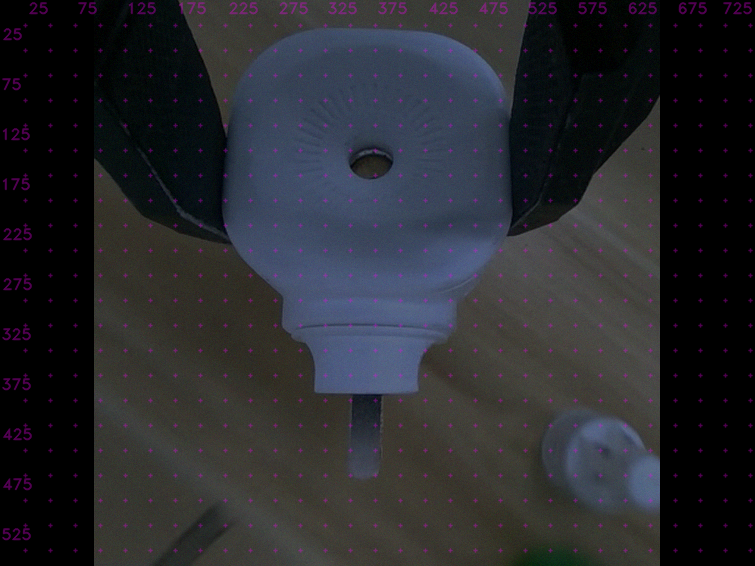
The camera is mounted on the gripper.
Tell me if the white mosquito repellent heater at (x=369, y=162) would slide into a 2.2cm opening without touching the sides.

No

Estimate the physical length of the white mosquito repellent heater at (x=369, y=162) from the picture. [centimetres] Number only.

8.7

